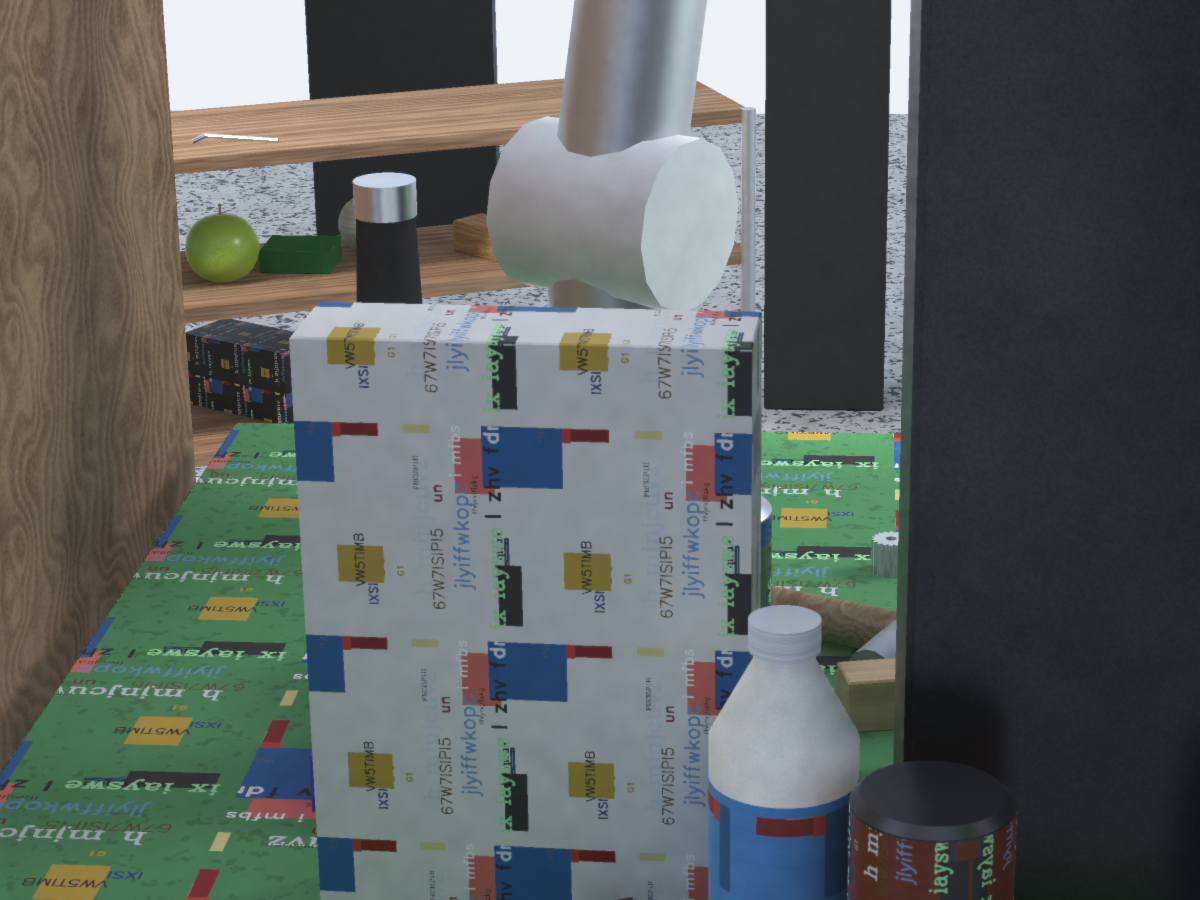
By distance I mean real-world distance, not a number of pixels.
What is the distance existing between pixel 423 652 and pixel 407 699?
24mm

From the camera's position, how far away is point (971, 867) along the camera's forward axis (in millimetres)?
1055

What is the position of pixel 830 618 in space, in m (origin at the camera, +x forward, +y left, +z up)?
(1.506, -0.127, -0.093)

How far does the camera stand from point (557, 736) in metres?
1.184

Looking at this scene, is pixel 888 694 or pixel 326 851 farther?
pixel 888 694

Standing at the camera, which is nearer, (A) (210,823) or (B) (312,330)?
(B) (312,330)

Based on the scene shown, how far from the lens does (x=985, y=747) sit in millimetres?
1121

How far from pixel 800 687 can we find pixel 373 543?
195 mm

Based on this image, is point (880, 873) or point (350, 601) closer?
point (880, 873)

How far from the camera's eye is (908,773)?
43.11 inches

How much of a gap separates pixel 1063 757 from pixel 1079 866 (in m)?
0.051

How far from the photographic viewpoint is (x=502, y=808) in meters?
1.200

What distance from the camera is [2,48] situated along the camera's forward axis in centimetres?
147.8

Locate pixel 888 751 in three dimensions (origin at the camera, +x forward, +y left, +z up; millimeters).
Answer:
(1392, -147, -154)

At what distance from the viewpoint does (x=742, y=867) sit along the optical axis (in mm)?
1123

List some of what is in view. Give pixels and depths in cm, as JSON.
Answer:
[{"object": "bottle", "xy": [781, 770], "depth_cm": 110.2}, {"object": "gear", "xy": [884, 554], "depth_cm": 160.6}]

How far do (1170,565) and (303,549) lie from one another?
0.364 metres

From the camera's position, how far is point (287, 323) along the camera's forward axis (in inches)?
173.97
